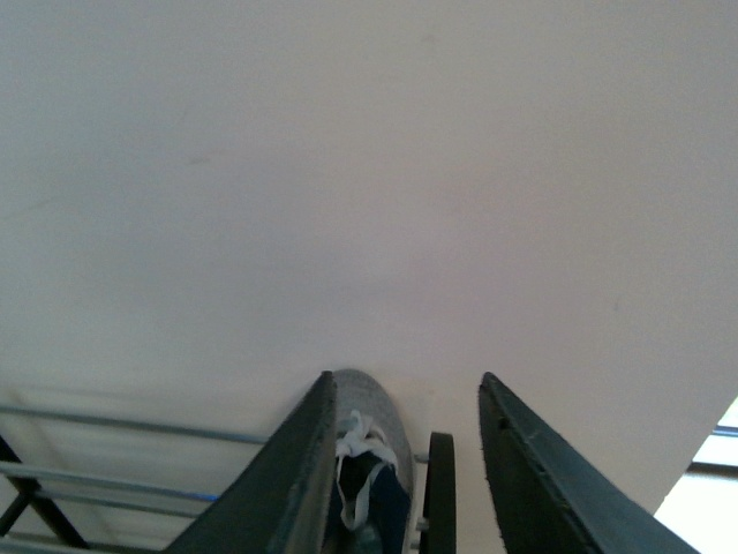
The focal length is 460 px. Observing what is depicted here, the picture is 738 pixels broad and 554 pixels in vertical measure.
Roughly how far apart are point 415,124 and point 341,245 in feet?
0.311

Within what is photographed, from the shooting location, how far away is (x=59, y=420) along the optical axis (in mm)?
475

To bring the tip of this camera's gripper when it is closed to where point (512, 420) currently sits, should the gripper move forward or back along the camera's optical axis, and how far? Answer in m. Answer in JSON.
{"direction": "back", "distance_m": 0.022}

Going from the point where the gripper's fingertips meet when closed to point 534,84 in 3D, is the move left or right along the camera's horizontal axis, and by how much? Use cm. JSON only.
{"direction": "right", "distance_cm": 8.3}

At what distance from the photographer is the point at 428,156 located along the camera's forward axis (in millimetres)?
279

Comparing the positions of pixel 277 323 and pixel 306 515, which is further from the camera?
pixel 277 323

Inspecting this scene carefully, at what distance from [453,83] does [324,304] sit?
176 mm

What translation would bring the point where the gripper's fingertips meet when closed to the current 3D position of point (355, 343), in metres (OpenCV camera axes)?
(-0.019, 0.025, 0.260)

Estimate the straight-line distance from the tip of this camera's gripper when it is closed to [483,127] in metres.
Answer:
0.209

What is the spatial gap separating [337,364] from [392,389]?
0.051m

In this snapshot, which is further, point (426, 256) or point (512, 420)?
point (426, 256)

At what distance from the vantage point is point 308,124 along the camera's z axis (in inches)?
10.84

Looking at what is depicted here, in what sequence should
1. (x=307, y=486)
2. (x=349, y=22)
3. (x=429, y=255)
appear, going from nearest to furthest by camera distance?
(x=307, y=486), (x=349, y=22), (x=429, y=255)

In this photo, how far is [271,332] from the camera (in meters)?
0.367

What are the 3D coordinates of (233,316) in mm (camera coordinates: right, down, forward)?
(-108, 27, 364)

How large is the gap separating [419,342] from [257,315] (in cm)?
12.7

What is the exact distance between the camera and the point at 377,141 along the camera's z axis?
10.91 inches

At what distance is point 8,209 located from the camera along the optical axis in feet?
1.085

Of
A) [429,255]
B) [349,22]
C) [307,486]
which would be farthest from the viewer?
[429,255]

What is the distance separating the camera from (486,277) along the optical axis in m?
0.319

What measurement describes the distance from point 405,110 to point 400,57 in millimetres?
28

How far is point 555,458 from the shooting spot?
70 millimetres

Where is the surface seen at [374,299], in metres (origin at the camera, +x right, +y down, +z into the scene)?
(0.003, 0.013, 0.338)

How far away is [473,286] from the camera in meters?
0.323

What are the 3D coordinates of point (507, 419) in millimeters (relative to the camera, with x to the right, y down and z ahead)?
(24, 24, 79)

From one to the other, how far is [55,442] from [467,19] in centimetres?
56.7

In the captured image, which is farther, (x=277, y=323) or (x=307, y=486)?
(x=277, y=323)
